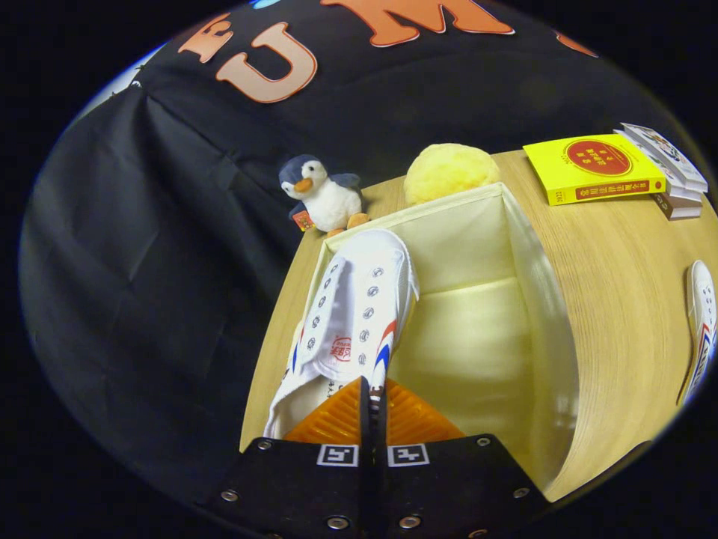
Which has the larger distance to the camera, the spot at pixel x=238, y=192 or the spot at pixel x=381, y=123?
The spot at pixel x=238, y=192 is the more distant one.
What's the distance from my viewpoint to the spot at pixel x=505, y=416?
17.6 cm.
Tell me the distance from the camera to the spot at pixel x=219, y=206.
The camera is 75.8 cm from the spot at pixel x=219, y=206.
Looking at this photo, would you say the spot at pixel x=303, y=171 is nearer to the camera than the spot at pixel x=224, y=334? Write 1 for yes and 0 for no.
1
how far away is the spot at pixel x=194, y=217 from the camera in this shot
It's roughly 70.4 cm from the lens.
